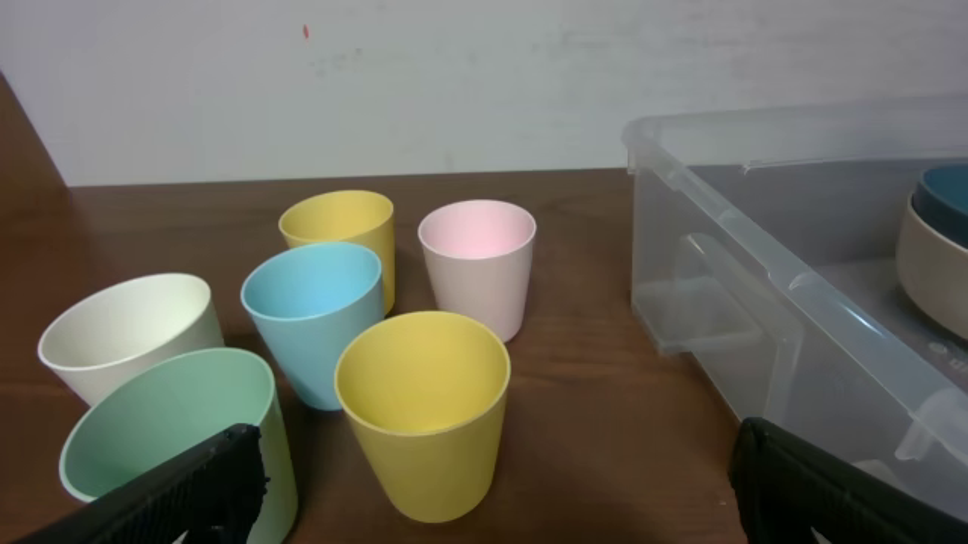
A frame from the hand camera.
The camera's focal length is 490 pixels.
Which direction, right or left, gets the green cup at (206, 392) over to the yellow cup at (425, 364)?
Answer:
right
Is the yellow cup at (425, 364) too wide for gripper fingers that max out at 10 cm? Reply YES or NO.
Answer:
NO
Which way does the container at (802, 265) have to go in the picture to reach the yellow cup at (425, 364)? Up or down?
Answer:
down
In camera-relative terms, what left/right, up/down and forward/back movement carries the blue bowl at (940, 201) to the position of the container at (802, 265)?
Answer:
left: 14.4 cm, down: 3.9 cm, back: 9.6 cm
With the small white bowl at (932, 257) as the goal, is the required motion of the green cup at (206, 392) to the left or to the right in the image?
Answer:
right
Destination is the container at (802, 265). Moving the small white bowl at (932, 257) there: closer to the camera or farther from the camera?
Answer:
closer
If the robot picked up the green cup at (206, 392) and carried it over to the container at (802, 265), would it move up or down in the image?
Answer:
up
